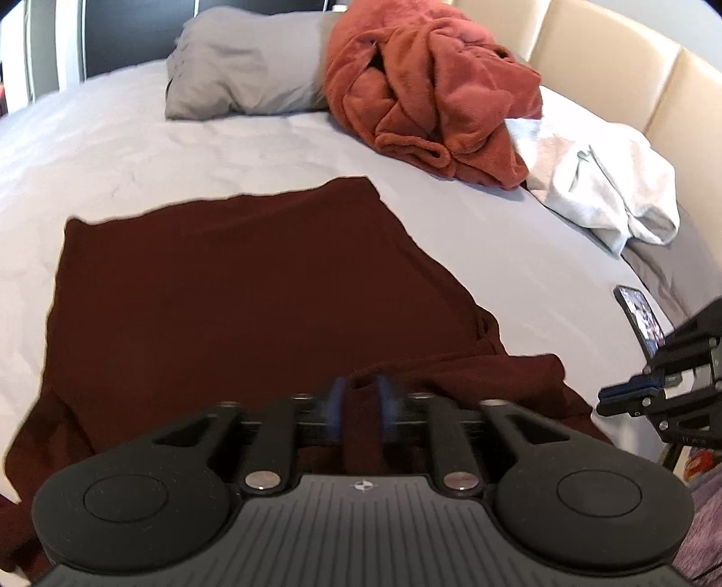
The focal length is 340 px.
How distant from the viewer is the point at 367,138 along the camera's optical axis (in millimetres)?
479

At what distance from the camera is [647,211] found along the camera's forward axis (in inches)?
16.08

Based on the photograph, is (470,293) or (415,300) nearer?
(415,300)

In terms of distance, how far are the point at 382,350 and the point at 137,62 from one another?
2.485 m

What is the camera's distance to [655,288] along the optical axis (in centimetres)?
40.5

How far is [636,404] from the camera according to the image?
0.612 feet

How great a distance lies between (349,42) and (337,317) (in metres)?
0.513

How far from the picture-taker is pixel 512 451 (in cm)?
6.7

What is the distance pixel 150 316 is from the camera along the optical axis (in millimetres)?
213

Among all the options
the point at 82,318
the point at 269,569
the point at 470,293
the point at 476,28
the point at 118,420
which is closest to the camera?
the point at 269,569

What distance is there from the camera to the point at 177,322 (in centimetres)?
21.7

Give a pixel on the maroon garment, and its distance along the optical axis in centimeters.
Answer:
(217,289), 24.4 centimeters

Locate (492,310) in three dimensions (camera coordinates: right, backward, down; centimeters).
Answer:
(11.9, -30.1, 0.8)

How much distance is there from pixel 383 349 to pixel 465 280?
12.9 centimetres

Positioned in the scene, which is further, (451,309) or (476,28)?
(476,28)

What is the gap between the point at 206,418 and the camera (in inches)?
3.30

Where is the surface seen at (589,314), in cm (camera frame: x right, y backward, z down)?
(26.3, -33.3, 1.3)

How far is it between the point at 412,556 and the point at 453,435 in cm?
4.1
